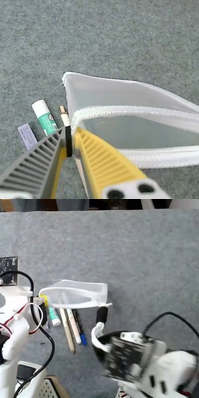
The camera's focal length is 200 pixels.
> For the log: distance between the glue stick at x=45, y=117 and the small pale label at x=27, y=135 (centimetres)?
3.3 cm
> Distance from camera: which is greater, the glue stick at x=45, y=117 or the point at x=99, y=24?
the point at x=99, y=24
> Which is closer: the point at x=28, y=160, the small pale label at x=27, y=135?
the point at x=28, y=160
> In three-dimensional space, how far apart are the point at x=34, y=112 and the point at x=119, y=30 (centimetres)?
21.8 cm
> What distance separates the point at x=119, y=30 from the camera (centimetres)?
37.4 cm
> Tell me how far into the scene the point at x=178, y=160 sits, measured from the camera. Report lengths in centimetres.
14.3 cm
> Estimate the camera's range to the point at x=34, y=112. Report lengths in centimetres.
28.2 cm
> The point at x=75, y=58 — depth (centimetres)?
32.9 cm
